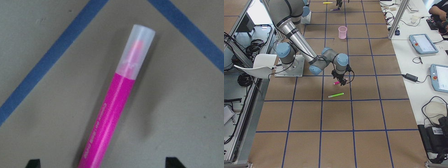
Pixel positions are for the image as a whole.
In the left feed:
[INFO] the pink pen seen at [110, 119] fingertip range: 0.036 metres
